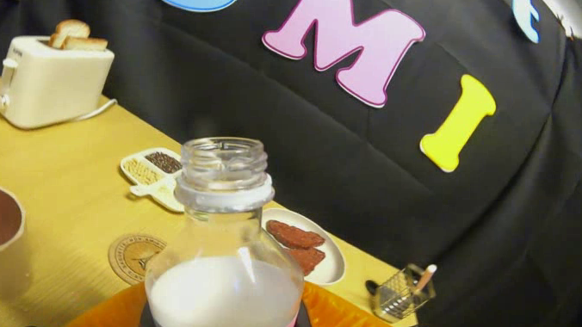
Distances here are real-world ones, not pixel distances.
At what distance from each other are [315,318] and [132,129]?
619 millimetres

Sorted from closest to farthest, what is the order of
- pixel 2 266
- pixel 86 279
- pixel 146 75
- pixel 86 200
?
pixel 2 266 → pixel 86 279 → pixel 86 200 → pixel 146 75

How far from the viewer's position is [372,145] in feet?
2.35

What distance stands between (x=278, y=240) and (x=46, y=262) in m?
0.37

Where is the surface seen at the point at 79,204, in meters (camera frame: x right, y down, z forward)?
(-0.273, 0.064, 0.291)

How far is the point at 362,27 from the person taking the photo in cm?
61.7

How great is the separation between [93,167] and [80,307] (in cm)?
28.7

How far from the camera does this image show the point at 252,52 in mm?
639

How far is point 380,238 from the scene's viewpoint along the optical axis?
0.81 metres

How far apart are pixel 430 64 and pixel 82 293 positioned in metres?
0.86

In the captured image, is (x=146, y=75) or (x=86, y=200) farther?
(x=146, y=75)

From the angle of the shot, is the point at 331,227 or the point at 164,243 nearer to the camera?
the point at 164,243

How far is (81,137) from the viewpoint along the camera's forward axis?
1.394 feet

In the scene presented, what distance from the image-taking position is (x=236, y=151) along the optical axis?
8.5 cm

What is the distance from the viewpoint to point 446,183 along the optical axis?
0.75 metres

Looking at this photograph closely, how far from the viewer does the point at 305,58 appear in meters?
0.64

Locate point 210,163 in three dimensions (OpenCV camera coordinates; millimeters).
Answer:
(-24, 0, 83)
